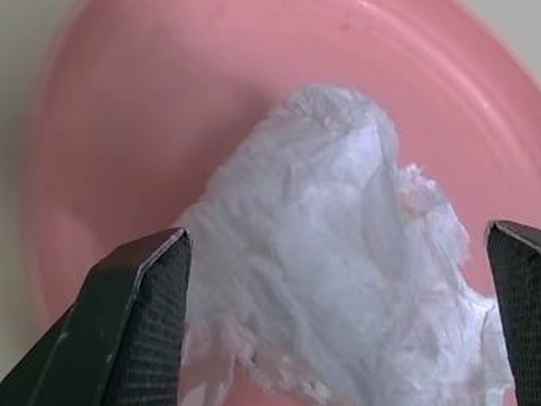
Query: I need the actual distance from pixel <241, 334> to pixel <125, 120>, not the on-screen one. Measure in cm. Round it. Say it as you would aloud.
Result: eight centimetres
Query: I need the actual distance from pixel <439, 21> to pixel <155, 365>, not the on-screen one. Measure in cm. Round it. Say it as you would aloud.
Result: twenty-one centimetres
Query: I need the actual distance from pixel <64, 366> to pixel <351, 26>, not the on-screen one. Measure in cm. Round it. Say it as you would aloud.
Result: nineteen centimetres
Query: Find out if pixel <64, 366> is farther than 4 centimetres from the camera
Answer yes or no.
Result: yes
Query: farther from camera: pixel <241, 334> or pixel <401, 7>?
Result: pixel <401, 7>
